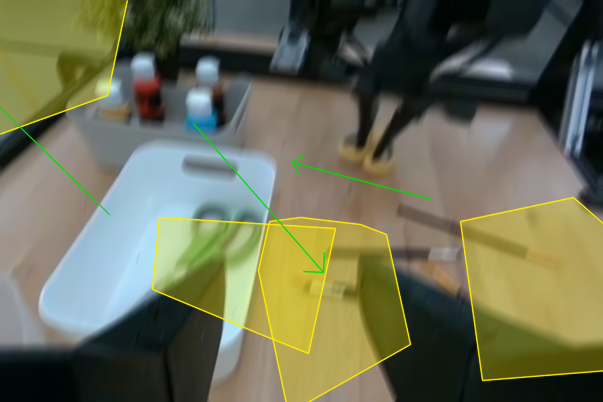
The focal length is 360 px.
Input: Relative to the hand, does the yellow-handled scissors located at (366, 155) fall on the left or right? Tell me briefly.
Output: Looks like right.
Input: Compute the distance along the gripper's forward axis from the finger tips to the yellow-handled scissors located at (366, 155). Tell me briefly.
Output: 353 mm.
